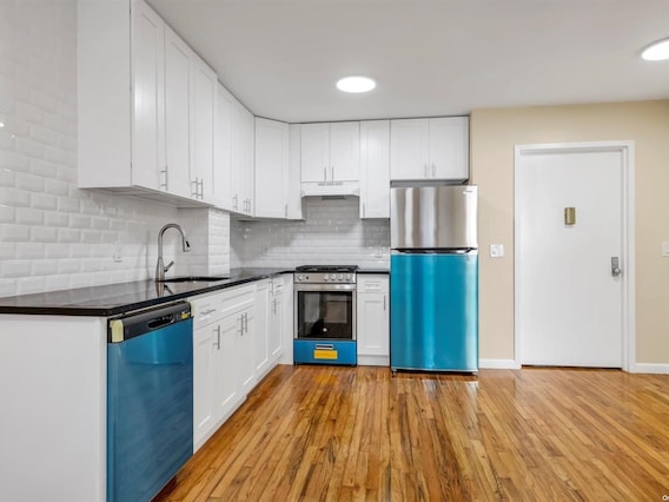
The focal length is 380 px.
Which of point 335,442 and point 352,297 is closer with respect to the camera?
point 335,442

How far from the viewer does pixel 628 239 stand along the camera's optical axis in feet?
11.6

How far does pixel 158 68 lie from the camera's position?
7.07 ft

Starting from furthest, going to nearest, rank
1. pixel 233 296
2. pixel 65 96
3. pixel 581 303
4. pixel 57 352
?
pixel 581 303, pixel 233 296, pixel 65 96, pixel 57 352

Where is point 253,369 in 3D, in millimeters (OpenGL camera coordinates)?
(-624, -913, -2946)

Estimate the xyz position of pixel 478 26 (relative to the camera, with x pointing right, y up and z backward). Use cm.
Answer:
(85, 133, -229)

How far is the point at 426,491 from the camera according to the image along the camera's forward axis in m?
1.80

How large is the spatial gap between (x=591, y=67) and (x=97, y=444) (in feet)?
12.2

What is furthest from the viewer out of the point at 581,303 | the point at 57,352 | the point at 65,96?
the point at 581,303

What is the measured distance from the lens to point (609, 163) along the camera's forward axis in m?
3.60

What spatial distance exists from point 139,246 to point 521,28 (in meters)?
2.77

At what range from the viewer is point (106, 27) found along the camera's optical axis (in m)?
1.96

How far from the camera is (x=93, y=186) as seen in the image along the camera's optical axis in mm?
2023

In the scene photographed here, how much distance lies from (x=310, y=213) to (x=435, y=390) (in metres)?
2.27

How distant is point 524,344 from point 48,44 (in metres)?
4.20

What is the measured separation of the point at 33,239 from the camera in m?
1.79

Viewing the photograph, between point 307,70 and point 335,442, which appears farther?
point 307,70

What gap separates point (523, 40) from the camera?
2.45 m

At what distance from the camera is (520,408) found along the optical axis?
274 centimetres

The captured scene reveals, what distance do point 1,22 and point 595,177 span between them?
4.37 meters

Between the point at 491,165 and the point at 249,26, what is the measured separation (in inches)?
97.6

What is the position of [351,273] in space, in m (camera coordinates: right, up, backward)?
(0.16, -0.22, -3.70)

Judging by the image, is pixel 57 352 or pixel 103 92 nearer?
pixel 57 352
